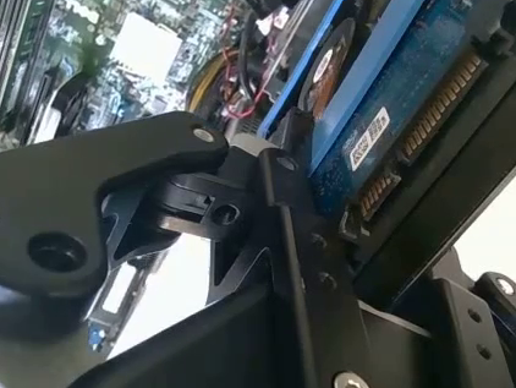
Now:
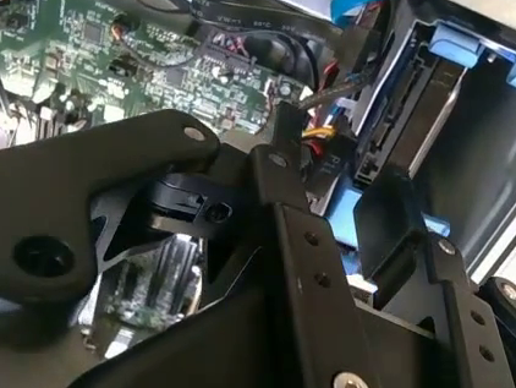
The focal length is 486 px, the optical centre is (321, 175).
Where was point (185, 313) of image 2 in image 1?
hidden
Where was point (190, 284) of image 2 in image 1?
hidden
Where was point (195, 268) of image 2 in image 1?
hidden
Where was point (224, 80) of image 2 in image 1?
out of view
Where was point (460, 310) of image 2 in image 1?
on the gripper
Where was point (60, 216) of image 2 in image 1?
on the gripper
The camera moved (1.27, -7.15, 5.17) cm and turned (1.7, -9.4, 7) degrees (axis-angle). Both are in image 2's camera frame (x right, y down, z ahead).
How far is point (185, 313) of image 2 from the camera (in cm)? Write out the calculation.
In image 1: hidden, so can't triangulate
Depth ~ 43.4 cm
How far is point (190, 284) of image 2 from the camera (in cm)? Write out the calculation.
In image 1: hidden, so can't triangulate
Depth ~ 41.6 cm
